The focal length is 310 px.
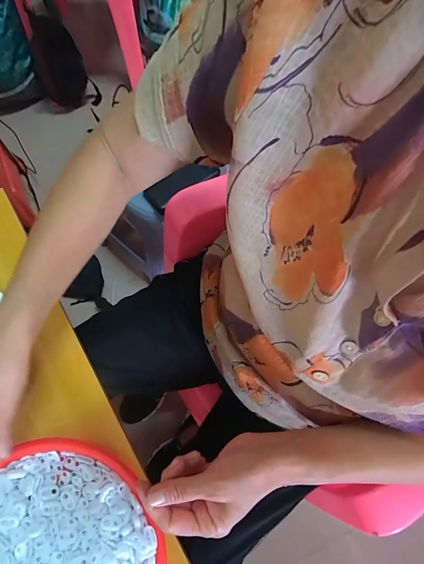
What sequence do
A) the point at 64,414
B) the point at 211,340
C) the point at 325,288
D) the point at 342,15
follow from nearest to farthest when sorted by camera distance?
the point at 342,15 → the point at 325,288 → the point at 64,414 → the point at 211,340

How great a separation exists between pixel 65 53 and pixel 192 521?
1395 millimetres

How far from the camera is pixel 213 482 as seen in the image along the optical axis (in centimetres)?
22.8

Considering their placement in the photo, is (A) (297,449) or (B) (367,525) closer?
(A) (297,449)

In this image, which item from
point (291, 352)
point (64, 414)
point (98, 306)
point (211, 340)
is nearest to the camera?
point (291, 352)

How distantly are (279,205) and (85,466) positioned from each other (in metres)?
0.323

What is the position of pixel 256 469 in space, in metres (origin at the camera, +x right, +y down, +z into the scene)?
(0.037, 0.157, 0.241)

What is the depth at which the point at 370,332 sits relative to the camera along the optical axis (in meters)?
0.255

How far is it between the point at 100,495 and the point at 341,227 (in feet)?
1.083

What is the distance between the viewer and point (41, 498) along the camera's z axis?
27.3 centimetres

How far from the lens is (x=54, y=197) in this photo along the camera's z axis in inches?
11.95

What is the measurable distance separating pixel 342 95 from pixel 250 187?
71 mm

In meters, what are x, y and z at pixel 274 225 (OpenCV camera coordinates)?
(0.045, -0.038, 0.270)

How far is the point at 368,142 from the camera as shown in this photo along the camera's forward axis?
8.61 inches

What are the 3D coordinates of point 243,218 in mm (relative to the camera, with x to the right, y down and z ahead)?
(21, -45, 273)

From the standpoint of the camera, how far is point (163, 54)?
26.9 centimetres

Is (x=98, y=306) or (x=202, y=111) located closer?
(x=202, y=111)

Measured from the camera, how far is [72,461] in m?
0.304

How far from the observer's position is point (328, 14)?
7.86 inches

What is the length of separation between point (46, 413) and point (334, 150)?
379 mm

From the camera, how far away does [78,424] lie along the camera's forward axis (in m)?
0.344

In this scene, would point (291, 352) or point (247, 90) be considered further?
point (291, 352)

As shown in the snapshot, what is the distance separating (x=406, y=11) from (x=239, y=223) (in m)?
0.134
